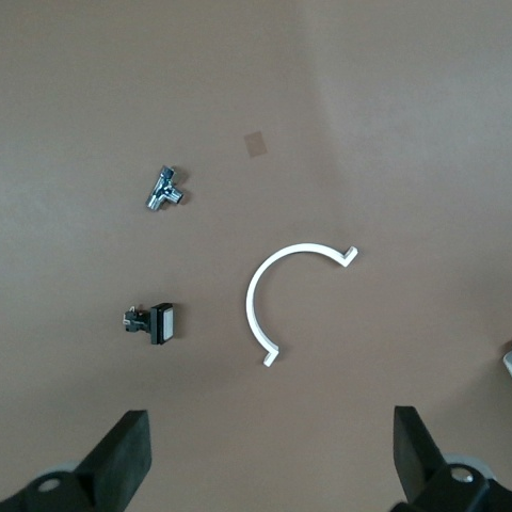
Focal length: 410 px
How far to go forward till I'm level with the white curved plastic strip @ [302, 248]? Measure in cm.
Roughly 39.7 cm.

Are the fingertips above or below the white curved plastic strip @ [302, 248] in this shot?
In the shot, the fingertips are below the white curved plastic strip @ [302, 248].

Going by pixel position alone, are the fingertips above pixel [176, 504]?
Yes.

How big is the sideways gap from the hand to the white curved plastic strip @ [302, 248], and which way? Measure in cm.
Close to 1.3 cm right.

